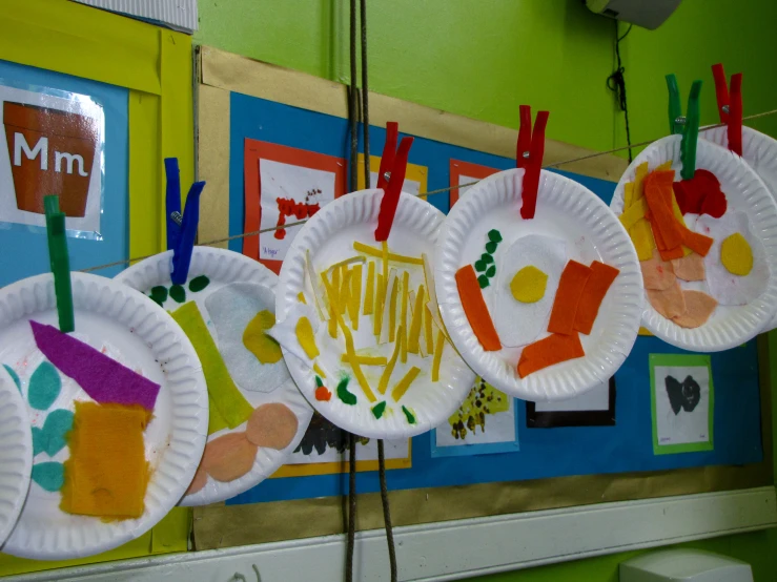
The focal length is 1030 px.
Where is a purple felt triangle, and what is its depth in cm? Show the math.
Position in the image: (94, 369)
Opposite edges: (29, 324), (154, 403)
Size in pixels = √((154 − 29)² + (403 − 324)²) = 148 px
Physical size ≈ 9.2 cm
Depth = focal length × physical size / size in pixels = 1030 × 9.2 / 148 = 64.0 cm
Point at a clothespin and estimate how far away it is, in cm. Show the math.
Position in the image: (59, 263)
Opposite edges: (52, 196), (67, 332)
Size in pixels = √((67 − 52)² + (332 − 196)²) = 137 px
Physical size ≈ 8.3 cm
Depth = focal length × physical size / size in pixels = 1030 × 8.3 / 137 = 62.4 cm
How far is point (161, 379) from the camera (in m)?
0.659
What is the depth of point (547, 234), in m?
0.744
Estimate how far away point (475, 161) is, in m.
1.011
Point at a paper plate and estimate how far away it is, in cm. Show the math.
Position in the image: (284, 390)
Opposite edges: (198, 247), (269, 474)
Size in pixels = √((269 − 198)² + (474 − 247)²) = 238 px
Physical size ≈ 16.3 cm
Depth = focal length × physical size / size in pixels = 1030 × 16.3 / 238 = 70.5 cm
